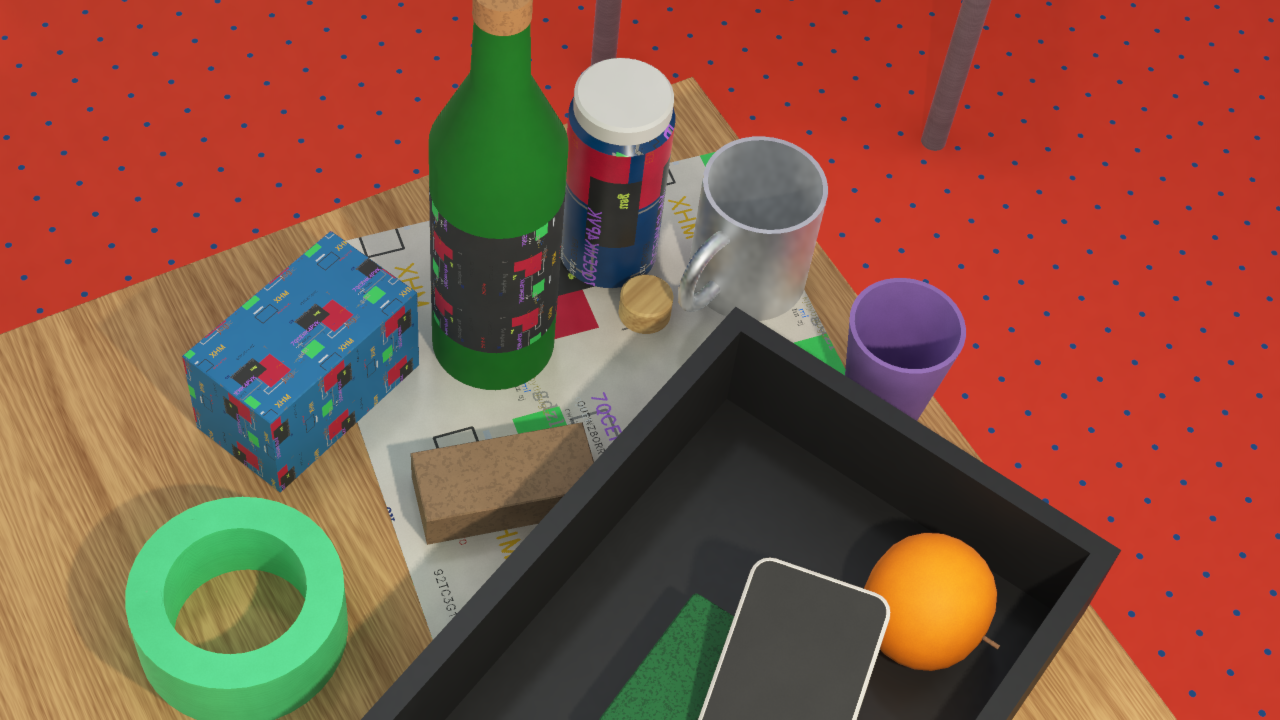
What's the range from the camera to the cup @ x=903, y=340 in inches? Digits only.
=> 46.2
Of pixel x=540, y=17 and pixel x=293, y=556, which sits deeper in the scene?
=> pixel x=540, y=17
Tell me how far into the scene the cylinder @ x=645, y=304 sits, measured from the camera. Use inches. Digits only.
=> 47.0
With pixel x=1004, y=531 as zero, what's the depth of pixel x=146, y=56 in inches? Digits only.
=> 40.8
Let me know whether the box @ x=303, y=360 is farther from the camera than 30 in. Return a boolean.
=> true
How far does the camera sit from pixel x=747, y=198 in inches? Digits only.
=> 48.5
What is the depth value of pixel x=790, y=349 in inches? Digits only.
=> 44.0
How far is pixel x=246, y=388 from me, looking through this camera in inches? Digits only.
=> 42.1
